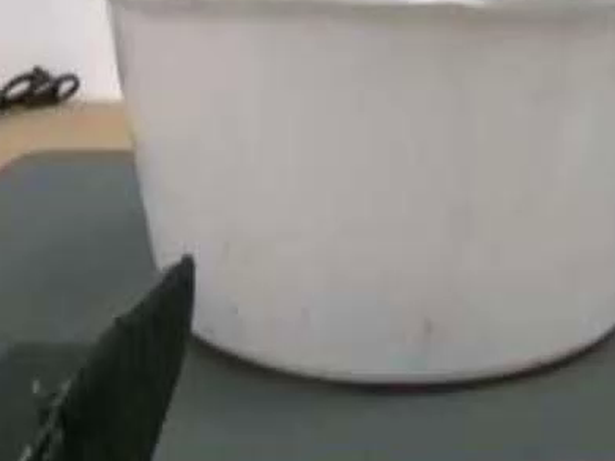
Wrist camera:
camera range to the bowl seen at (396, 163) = 23 centimetres
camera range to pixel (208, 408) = 26 centimetres
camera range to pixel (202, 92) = 24 centimetres
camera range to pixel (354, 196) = 23 centimetres
